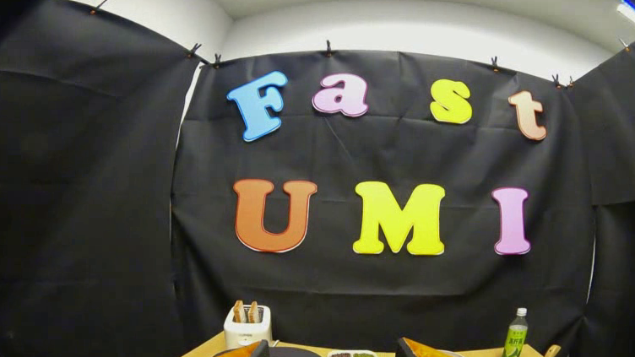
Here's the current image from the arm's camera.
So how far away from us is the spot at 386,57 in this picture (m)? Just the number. 1.110
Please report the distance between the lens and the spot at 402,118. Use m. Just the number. 1.041
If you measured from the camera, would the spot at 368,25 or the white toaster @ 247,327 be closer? white toaster @ 247,327
